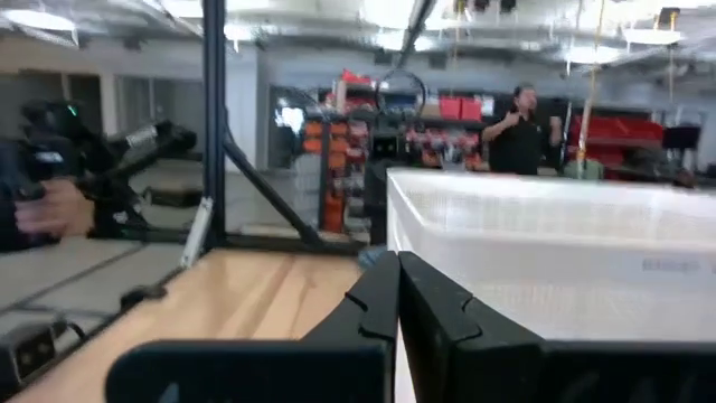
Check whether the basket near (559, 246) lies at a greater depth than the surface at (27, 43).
no
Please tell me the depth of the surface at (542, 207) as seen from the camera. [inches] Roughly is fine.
17 in
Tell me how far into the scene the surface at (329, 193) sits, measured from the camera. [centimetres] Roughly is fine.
257 cm
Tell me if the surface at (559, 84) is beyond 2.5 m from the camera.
yes
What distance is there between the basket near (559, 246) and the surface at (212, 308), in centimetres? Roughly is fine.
48 cm
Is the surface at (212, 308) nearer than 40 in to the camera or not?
yes
